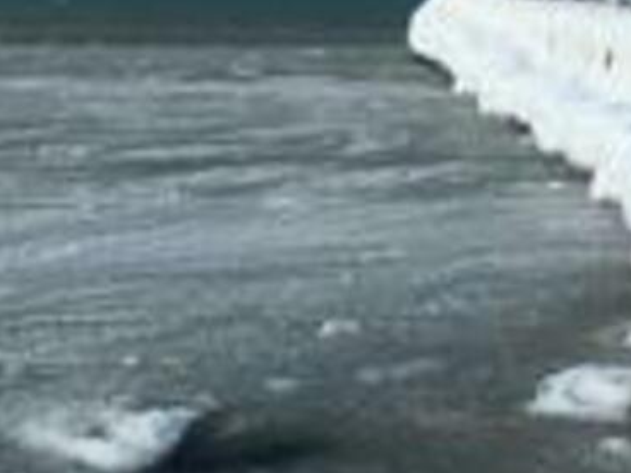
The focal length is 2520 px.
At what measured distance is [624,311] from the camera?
1817cm

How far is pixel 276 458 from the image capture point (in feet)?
43.7

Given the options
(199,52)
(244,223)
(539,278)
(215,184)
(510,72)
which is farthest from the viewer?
(199,52)

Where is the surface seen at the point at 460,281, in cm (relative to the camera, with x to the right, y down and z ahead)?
(112, 35, 1952)

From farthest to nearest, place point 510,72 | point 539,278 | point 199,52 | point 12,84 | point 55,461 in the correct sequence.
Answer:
point 199,52, point 12,84, point 510,72, point 539,278, point 55,461

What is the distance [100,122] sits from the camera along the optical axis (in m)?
38.5

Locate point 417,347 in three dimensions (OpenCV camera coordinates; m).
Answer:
(0.66, 0.72, 16.49)

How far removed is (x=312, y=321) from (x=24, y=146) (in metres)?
16.5

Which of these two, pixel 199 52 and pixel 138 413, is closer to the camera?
pixel 138 413

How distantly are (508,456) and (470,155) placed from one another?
19.3 m

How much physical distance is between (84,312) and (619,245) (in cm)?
590

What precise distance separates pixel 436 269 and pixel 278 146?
43.2 ft

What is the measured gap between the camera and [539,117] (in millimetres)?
35075

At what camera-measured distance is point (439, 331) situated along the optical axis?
56.1ft

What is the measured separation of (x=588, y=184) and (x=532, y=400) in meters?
13.9

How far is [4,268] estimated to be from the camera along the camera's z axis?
20.4 metres

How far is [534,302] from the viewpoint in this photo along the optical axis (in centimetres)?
1846

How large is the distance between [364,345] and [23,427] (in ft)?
10.7

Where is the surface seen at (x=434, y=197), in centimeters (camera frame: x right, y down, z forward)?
(124, -40, 2638)

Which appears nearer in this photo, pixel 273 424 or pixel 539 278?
pixel 273 424

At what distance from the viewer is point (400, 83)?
5265 cm

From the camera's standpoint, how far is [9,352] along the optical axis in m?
16.3

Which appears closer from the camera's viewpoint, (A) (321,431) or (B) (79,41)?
(A) (321,431)
